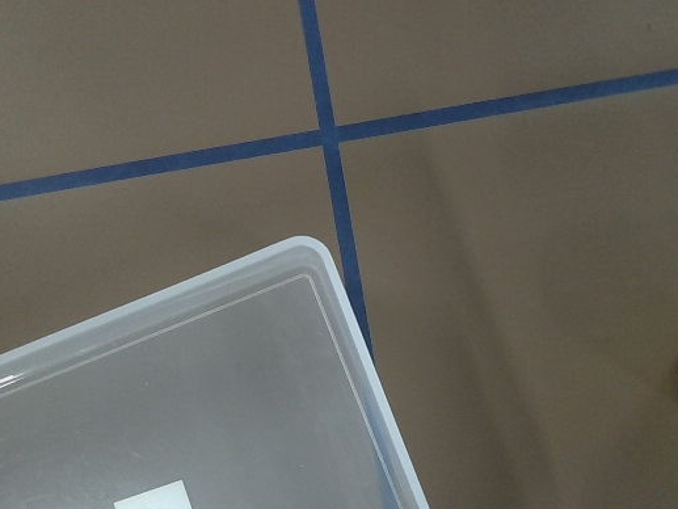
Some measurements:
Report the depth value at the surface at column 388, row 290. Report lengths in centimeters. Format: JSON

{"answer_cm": 38}

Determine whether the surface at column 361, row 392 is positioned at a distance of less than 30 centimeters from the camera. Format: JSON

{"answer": false}

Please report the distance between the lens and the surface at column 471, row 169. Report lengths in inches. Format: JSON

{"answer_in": 15}

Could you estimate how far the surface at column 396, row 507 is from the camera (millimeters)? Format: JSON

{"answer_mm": 371}

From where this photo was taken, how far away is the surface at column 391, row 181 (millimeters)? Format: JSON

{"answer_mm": 379}

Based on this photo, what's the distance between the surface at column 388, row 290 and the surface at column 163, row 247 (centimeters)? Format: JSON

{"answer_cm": 14}

